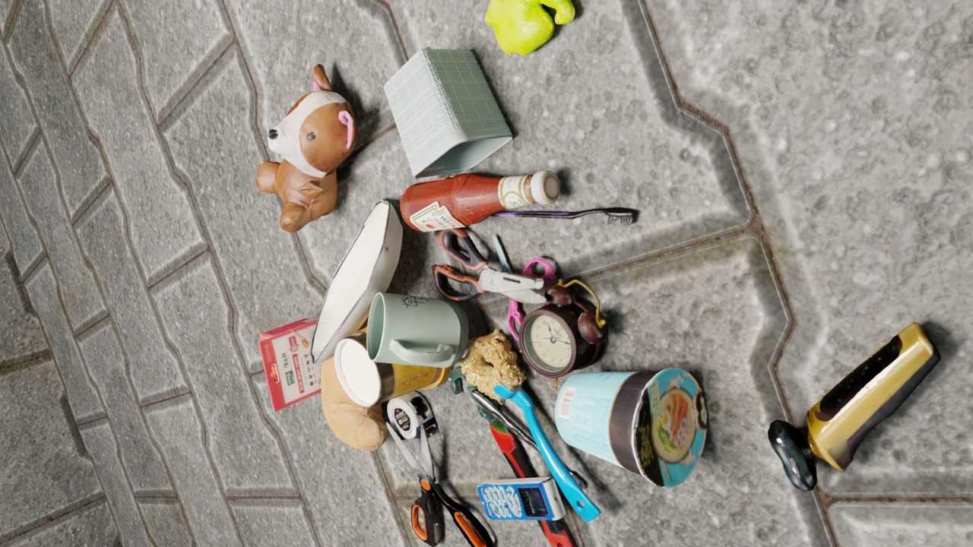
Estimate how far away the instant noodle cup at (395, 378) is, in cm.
90.8
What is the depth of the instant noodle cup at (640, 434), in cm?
69.0
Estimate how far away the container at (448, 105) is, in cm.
75.0
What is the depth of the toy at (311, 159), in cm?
91.9
